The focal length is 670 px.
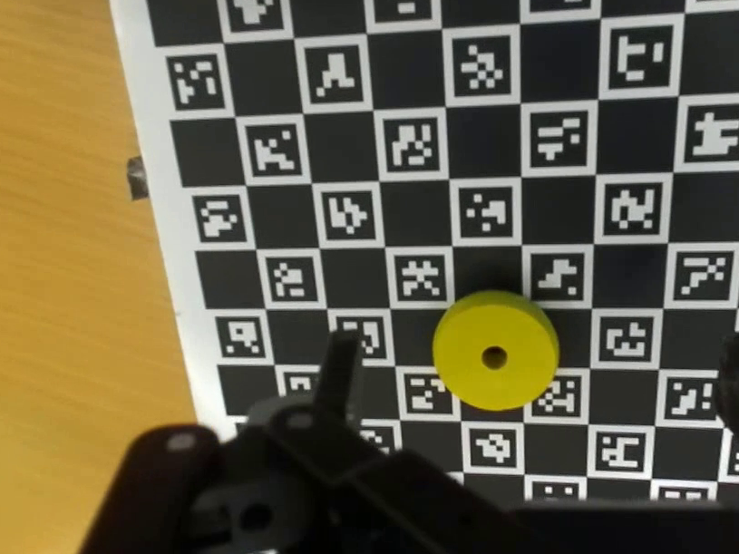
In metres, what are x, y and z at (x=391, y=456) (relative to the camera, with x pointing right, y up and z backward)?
(0.003, -0.026, -0.098)

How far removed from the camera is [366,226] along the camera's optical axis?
0.19 m

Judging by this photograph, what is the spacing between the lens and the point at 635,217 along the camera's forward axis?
17.6cm

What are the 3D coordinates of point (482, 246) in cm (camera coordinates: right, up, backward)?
(3.3, 0.9, -18.8)

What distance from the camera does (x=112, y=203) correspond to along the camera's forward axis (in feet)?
0.77

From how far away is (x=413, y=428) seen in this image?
0.711 ft

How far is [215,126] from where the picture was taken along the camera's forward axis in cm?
19.1

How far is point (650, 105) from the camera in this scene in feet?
0.54

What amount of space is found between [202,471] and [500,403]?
11.2 centimetres

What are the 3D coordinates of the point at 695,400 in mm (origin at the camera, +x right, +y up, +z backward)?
(98, -37, -193)

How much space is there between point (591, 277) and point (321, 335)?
84mm

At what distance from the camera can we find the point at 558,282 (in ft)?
0.62

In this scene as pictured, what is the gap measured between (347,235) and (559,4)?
0.277 ft

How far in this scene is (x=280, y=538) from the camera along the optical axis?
0.387ft

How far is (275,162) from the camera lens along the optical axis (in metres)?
0.19

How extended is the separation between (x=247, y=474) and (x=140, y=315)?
0.497ft

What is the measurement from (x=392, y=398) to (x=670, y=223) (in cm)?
9.9

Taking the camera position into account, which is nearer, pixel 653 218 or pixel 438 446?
pixel 653 218

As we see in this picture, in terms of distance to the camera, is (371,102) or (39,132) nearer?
(371,102)

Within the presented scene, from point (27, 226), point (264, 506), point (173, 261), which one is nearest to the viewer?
point (264, 506)

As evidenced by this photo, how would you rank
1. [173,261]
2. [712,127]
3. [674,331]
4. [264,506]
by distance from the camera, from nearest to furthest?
1. [264,506]
2. [712,127]
3. [674,331]
4. [173,261]

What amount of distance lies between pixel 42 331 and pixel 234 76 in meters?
0.14

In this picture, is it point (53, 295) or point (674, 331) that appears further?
point (53, 295)
